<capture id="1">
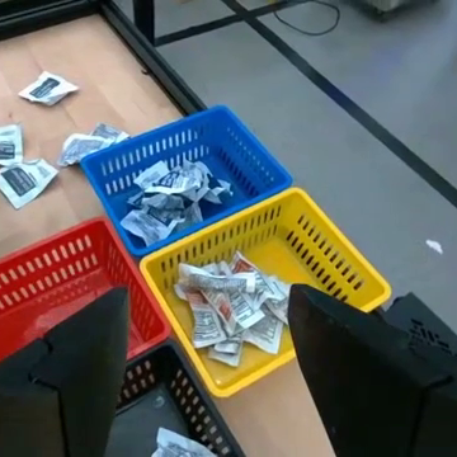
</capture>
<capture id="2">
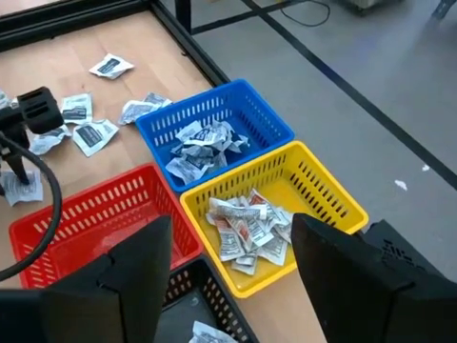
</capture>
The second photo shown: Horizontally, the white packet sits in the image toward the left.
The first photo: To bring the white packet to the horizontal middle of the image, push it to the right.
